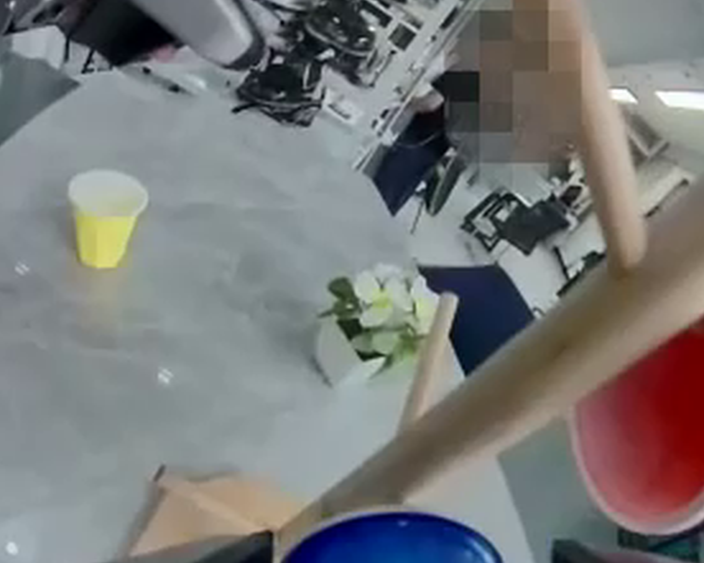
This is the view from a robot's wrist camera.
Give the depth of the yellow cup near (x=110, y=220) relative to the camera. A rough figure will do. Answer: 332 millimeters from the camera.
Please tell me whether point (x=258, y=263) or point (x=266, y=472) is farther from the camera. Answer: Looks like point (x=258, y=263).
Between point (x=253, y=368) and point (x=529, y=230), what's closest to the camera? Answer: Looks like point (x=253, y=368).
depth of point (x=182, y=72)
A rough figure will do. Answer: Around 2023 millimeters.
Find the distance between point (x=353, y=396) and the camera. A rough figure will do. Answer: It's 420 millimeters away.
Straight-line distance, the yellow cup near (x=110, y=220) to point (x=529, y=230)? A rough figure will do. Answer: About 3882 millimeters, straight-line.
